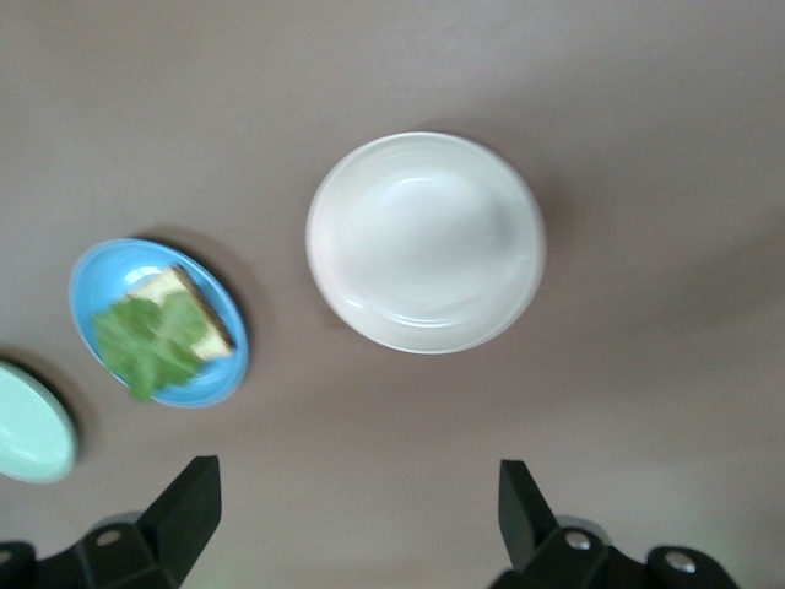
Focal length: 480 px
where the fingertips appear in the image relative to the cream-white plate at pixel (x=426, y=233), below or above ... below
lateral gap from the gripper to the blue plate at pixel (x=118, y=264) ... 0.27 m left
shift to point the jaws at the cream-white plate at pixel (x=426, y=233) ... 0.04 m right / 0.08 m up
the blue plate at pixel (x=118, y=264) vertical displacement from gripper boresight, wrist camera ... 0.06 m up
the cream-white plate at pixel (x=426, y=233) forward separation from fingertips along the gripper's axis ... 0.27 m
